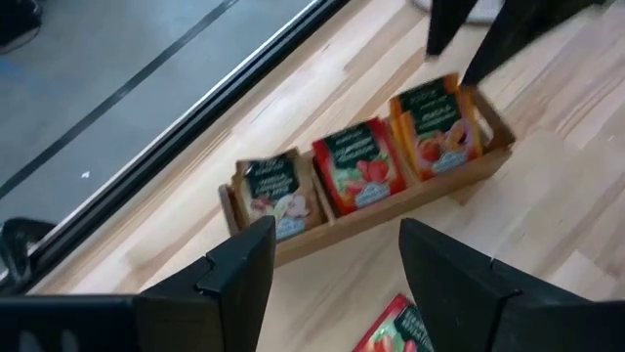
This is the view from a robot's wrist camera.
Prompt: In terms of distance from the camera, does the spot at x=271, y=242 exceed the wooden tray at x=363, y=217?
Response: No.

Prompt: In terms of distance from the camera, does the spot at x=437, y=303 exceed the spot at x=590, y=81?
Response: No.

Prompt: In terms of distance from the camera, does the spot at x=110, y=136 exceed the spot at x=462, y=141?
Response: Yes.

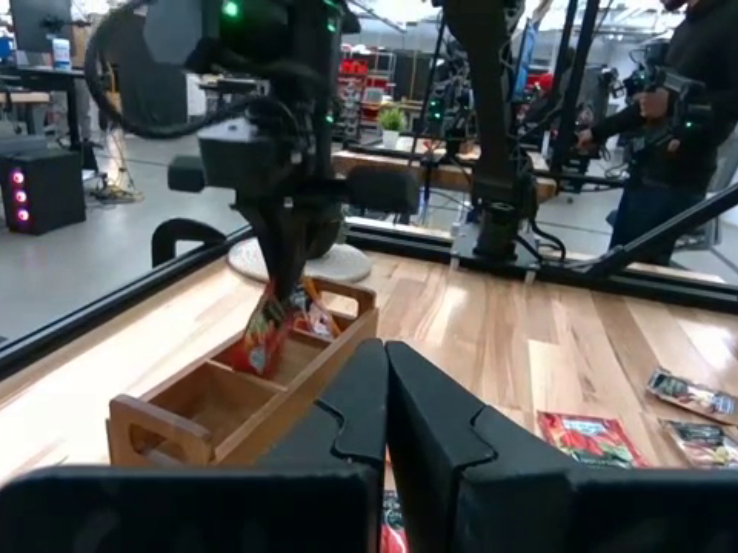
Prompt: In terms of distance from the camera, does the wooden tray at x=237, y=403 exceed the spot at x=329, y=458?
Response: Yes.

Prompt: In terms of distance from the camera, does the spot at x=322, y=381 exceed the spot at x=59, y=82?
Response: No.

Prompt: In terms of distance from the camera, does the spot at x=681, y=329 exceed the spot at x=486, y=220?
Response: No.

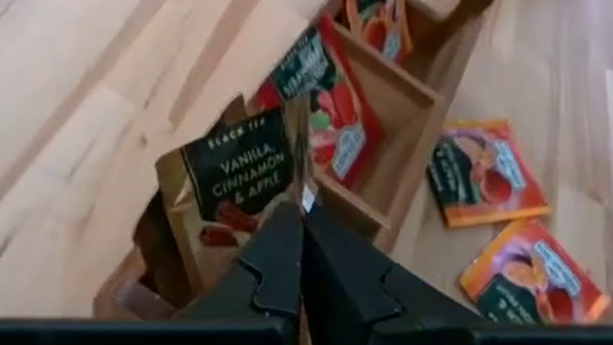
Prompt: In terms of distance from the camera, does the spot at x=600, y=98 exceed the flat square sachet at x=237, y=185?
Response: Yes.

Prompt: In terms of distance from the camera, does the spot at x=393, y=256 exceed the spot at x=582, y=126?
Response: No.

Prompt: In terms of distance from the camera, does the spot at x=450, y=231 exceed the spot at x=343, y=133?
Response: Yes.

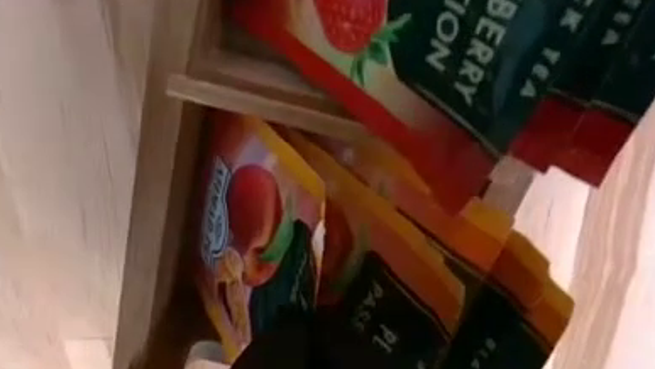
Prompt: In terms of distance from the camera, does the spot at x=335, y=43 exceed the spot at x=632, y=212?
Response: No.

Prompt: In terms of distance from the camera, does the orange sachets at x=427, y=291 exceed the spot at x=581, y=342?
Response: No.

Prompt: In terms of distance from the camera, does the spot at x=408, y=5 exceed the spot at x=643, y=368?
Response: No.

